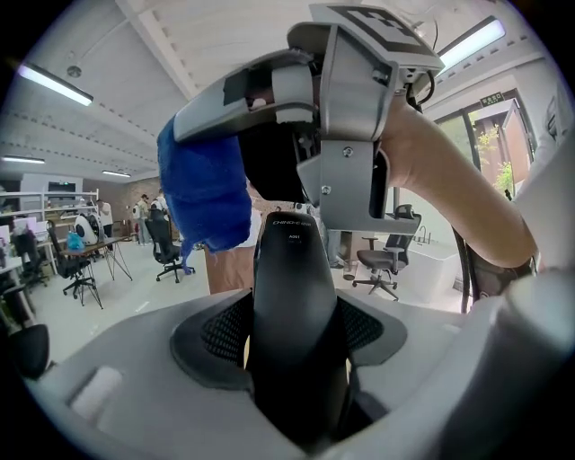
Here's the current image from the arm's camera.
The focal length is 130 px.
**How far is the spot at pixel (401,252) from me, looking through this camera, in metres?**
1.256 m

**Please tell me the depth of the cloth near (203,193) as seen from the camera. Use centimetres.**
8.3 cm

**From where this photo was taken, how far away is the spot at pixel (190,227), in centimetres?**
8.8 cm

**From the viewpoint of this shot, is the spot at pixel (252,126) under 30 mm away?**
no

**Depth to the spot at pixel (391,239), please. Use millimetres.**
1568 mm

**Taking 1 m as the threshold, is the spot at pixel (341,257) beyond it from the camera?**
yes

